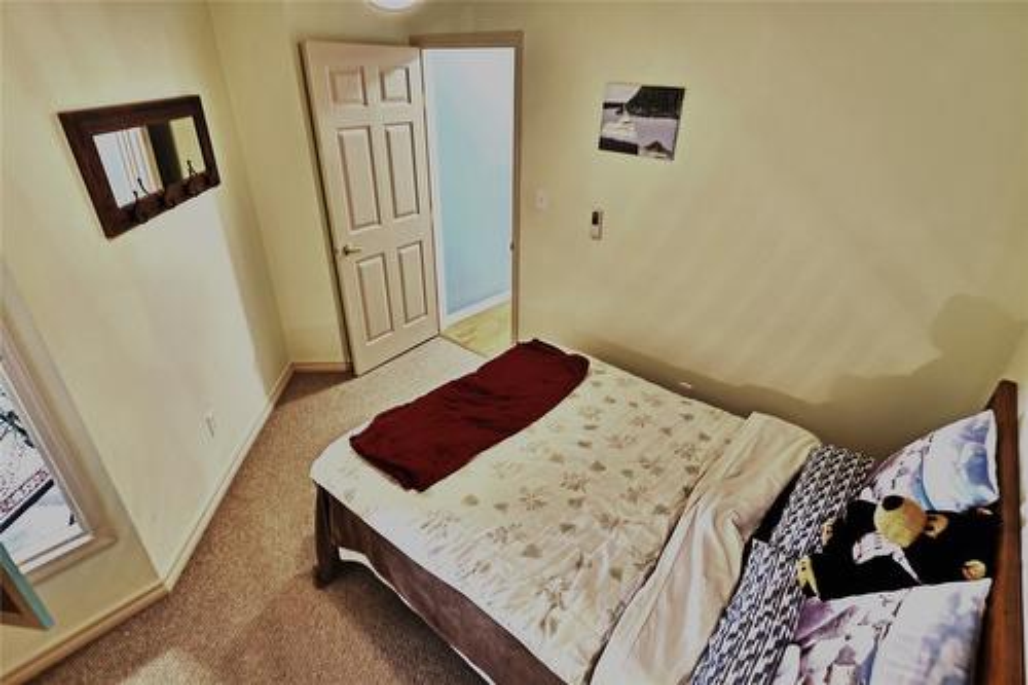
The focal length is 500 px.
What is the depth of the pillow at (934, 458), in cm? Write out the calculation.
Edges: (860, 494), (999, 493)
Physical span: about 34.4 cm
Span in the image = sqrt((999 - 860)^2 + (494 - 493)^2) = 139 px
Distance from the camera = focal length * physical span / span in the image = 500 * 34.4 / 139 = 123.7 cm
